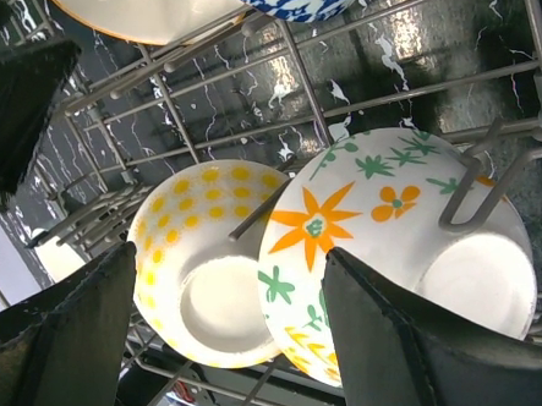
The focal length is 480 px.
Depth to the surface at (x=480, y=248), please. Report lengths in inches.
The depth is 6.6 inches.
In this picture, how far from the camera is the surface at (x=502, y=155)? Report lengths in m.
0.262 metres, roughly.
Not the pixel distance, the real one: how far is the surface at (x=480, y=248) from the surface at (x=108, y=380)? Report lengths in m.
My estimate is 0.126 metres.
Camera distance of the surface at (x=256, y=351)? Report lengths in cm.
Close to 23.2 centimetres.
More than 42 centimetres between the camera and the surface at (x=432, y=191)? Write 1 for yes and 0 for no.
0
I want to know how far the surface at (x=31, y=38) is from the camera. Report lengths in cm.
43.3 centimetres.
